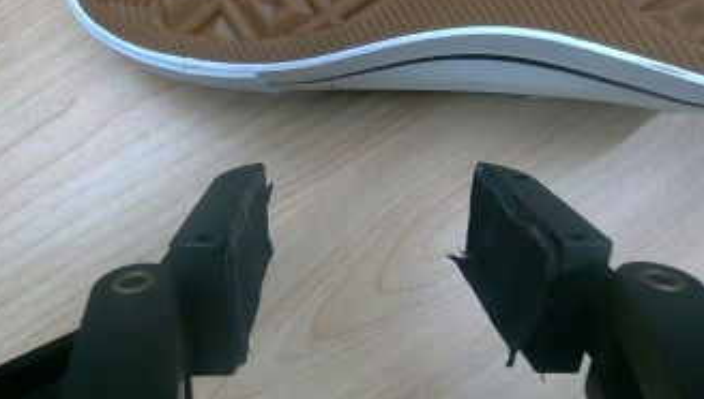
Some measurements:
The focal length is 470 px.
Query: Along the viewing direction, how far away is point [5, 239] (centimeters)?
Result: Around 17.2 cm.
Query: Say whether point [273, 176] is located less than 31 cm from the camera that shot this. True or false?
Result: True
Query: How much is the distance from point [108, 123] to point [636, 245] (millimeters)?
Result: The distance is about 212 mm.
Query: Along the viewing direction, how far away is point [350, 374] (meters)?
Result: The depth is 0.171 m.
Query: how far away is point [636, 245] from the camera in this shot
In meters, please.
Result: 0.183 m or so.
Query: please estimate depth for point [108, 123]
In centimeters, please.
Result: Approximately 18.0 cm.
